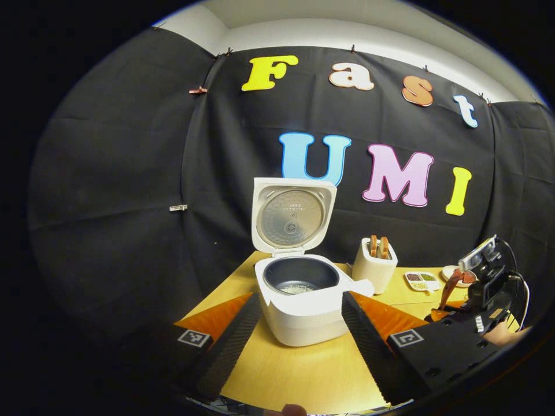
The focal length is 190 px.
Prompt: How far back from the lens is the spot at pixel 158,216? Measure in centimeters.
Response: ~74.0 centimeters

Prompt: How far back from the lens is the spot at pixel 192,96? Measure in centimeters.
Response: ~77.1 centimeters

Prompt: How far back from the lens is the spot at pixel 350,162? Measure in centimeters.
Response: ~76.7 centimeters

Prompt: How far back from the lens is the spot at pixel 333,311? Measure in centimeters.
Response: ~27.1 centimeters

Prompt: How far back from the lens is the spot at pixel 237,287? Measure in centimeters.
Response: ~57.4 centimeters

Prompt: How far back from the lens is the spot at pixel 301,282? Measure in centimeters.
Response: ~55.0 centimeters

